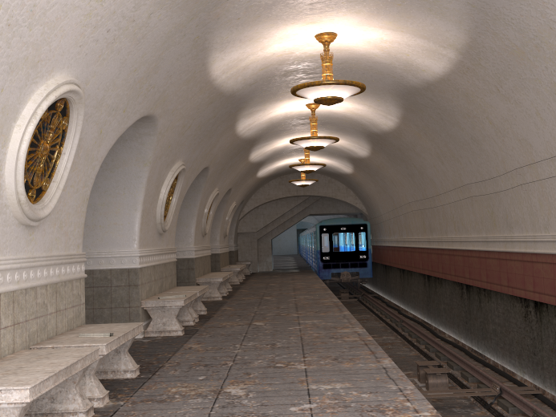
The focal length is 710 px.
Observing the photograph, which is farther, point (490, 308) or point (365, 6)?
point (490, 308)

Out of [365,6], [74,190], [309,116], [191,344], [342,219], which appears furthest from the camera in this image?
[342,219]

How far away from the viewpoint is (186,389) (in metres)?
6.33

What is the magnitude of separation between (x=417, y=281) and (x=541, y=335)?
9.67 m

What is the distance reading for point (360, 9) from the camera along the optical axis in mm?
8411

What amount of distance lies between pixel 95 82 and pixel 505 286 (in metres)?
7.78

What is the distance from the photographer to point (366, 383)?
246 inches

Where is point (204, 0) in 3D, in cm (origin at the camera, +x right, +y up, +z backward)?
(-71, 202, -687)

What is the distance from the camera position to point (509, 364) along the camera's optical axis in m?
11.7

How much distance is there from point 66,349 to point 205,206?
1168 cm

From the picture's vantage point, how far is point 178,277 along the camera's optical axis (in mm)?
16022

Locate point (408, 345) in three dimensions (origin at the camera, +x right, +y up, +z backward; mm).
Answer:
(2899, -3028, -15797)

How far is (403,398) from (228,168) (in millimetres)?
12251

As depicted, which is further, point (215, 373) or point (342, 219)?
point (342, 219)

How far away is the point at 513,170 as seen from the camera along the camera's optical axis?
1012cm

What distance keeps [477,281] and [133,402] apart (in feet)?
28.7

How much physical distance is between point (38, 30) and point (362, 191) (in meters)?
21.9

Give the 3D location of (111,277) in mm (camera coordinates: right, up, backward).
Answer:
(-2333, -957, -10032)

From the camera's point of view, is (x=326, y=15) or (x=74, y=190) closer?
(x=74, y=190)

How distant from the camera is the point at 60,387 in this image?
5.36 m

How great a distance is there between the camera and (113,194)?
32.8 ft

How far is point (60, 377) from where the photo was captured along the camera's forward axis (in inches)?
182

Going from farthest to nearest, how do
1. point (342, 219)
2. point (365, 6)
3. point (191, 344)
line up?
1. point (342, 219)
2. point (191, 344)
3. point (365, 6)
